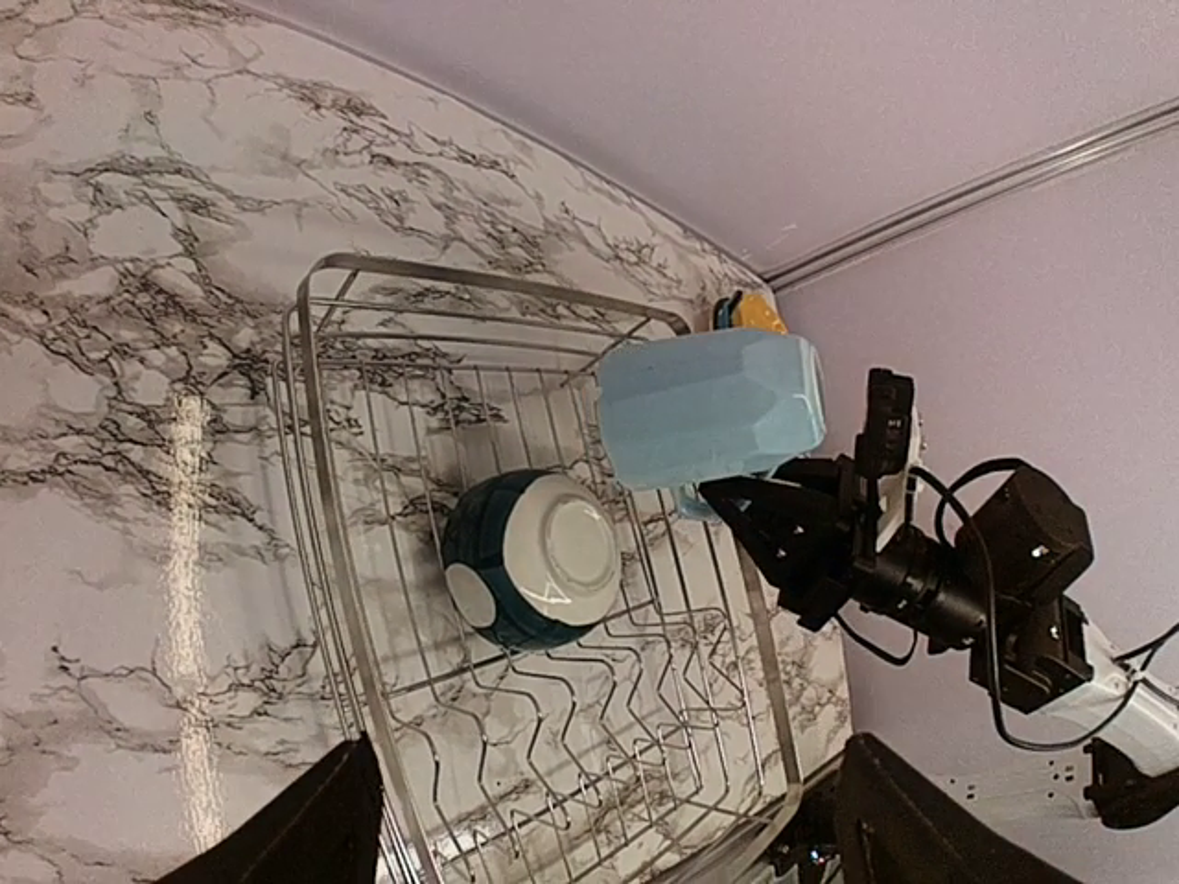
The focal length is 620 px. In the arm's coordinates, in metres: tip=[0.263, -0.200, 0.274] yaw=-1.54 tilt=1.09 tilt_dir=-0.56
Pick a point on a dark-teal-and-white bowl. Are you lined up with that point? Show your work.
Dark-teal-and-white bowl: at (529, 544)
Where the gripper would land, going straight down: (232, 700)
Offset right in the picture: about 0.131 m
Offset up in the picture: about 0.097 m
Picture right, in the arm's axes = (cos(yaw), sin(yaw)) = (cos(-1.54), sin(-1.54)) = (0.031, -1.000)
Picture up, in the arm's axes = (-sin(yaw), cos(yaw)) = (1.000, 0.031)
Move = offset right * picture right + offset up * picture up = 0.131 * (0.031, -1.000) + 0.097 * (1.000, 0.031) = (0.101, -0.128) m
New position = tip + move = (0.263, -0.200) + (0.101, -0.128) = (0.364, -0.328) m
Length of the move = sqrt(0.101^2 + (-0.128)^2) = 0.163 m
Lined up (within 0.02 m)? 0.163 >= 0.02, so no
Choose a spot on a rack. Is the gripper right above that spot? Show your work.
Rack: at (612, 756)
Where the gripper would land, going straight down: (232, 700)
Offset right in the picture: about 0.284 m
Offset up in the picture: about -0.032 m
Picture right, in the arm's axes = (cos(yaw), sin(yaw)) = (cos(-1.54), sin(-1.54)) = (0.031, -1.000)
Picture up, in the arm's axes = (-sin(yaw), cos(yaw)) = (1.000, 0.031)
Move = offset right * picture right + offset up * picture up = 0.284 * (0.031, -1.000) + (-0.032) * (1.000, 0.031) = (-0.023, -0.285) m
New position = tip + move = (0.263, -0.200) + (-0.023, -0.285) = (0.240, -0.485) m
Length of the move = sqrt((-0.023)^2 + (-0.285)^2) = 0.286 m
Lined up (within 0.02 m)? 0.286 >= 0.02, so no
